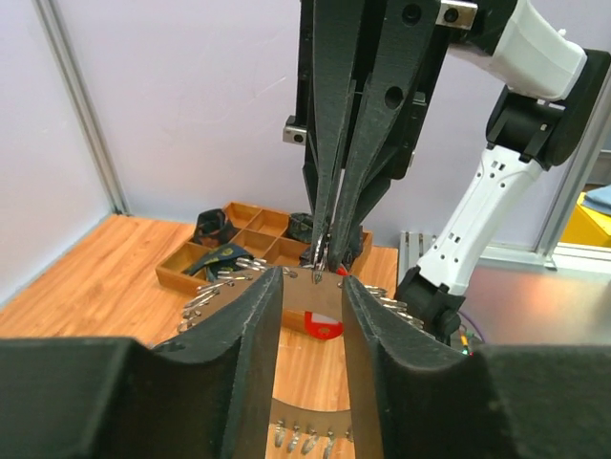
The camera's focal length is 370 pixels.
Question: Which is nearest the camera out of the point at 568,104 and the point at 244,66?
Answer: The point at 568,104

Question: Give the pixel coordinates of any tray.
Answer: 239,234

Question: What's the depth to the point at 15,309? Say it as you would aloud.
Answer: Twenty-seven inches

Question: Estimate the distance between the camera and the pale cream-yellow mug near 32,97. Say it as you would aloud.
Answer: Not in the image

